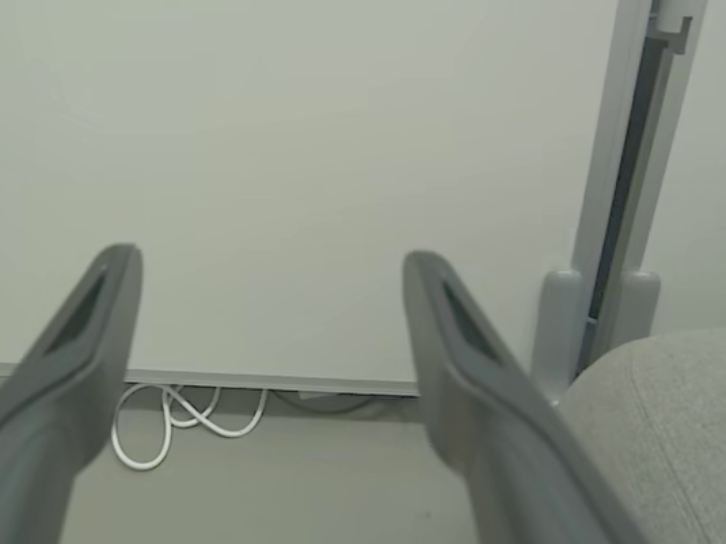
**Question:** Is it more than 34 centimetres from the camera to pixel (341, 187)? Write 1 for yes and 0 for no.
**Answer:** 1

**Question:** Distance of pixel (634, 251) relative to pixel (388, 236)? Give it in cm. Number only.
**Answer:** 26.2

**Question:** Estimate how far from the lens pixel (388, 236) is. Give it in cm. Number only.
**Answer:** 73.2

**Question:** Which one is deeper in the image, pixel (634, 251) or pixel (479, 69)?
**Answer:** pixel (634, 251)

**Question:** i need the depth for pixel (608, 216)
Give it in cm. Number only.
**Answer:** 72.9

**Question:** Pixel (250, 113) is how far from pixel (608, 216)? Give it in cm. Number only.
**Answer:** 39.0

